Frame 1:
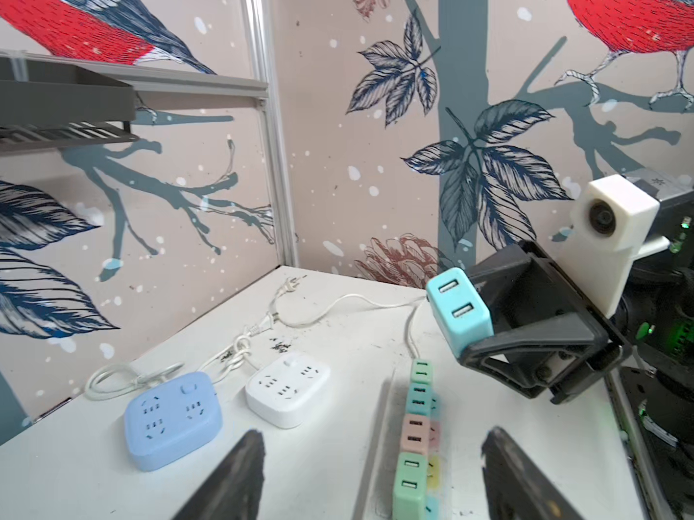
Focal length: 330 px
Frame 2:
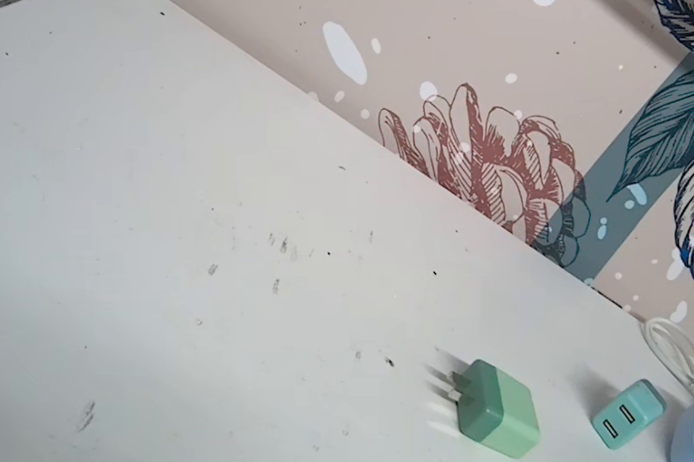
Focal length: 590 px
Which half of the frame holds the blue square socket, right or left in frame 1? right
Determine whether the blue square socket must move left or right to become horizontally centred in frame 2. left
